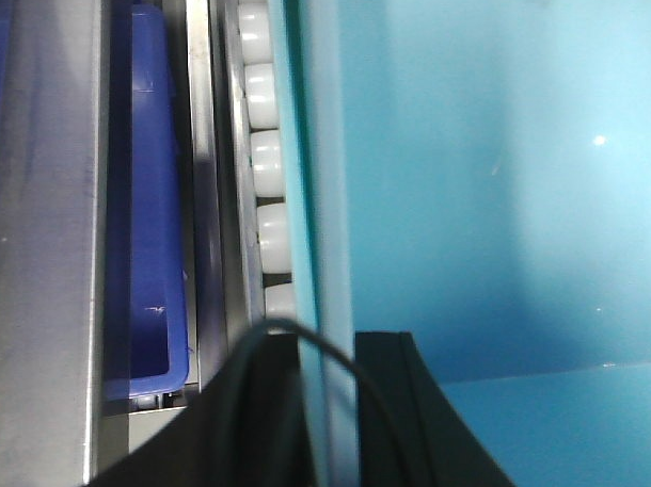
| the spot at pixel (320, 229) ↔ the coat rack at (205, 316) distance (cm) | can't see any coat rack |
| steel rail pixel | (52, 254) |
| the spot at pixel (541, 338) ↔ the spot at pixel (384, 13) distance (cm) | 14.5 |
